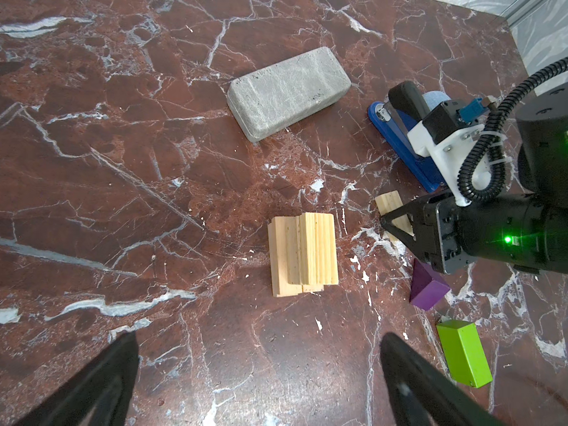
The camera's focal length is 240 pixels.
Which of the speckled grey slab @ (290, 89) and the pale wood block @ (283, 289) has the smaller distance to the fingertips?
The pale wood block.

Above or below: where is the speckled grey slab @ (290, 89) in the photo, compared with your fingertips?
Above.

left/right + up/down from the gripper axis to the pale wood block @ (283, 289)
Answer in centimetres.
Right 2.4 centimeters / down 8.5 centimeters.

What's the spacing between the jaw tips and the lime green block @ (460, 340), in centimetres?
About 31.6 centimeters.

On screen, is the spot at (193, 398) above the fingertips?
No.

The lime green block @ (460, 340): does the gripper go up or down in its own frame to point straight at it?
Down.

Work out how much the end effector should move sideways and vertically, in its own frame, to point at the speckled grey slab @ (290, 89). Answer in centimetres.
Right 3.9 centimeters / up 8.2 centimeters.

